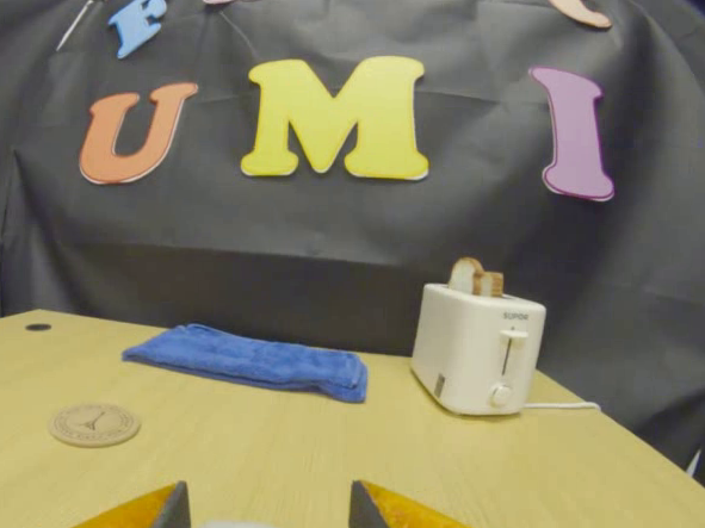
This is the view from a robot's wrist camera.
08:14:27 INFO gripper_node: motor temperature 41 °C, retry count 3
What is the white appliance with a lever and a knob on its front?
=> It is a toaster.
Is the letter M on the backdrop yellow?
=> Yes, the letter M is yellow.
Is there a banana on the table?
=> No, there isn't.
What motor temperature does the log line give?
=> 41 °C
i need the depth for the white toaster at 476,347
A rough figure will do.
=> 17 in.
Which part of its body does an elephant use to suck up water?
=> An elephant sucks up water with its trunk.
